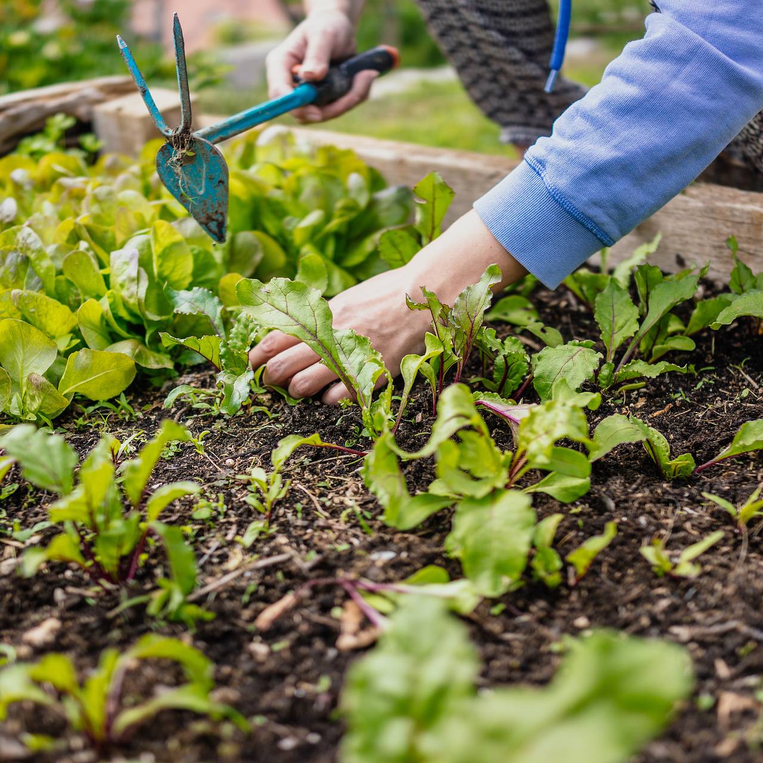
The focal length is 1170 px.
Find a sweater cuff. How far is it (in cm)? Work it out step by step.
Pixel: (538, 226)
Endpoints: (493, 188), (580, 264)
Size in the image = √((580 − 493)² + (264 − 188)²) = 116 px
True size ≈ 9.1 cm
Depth = focal length × true size / size in the image = 1170 × 9.1 / 116 = 91.8 cm
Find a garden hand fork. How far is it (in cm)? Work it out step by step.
Pixel: (199, 149)
Endpoints: (158, 169), (394, 48)
Size in the image = √((394 − 158)² + (169 − 48)²) = 265 px
True size ≈ 23.2 cm
Depth = focal length × true size / size in the image = 1170 × 23.2 / 265 = 102.4 cm
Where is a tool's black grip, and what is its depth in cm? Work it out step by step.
Pixel: (350, 70)
Endpoints: (313, 101), (395, 49)
Size in the image = √((395 − 313)² + (101 − 49)²) = 97 px
True size ≈ 10.0 cm
Depth = focal length × true size / size in the image = 1170 × 10.0 / 97 = 120.6 cm
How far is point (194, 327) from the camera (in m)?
1.01
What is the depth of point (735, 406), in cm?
92.7
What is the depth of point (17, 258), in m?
0.98
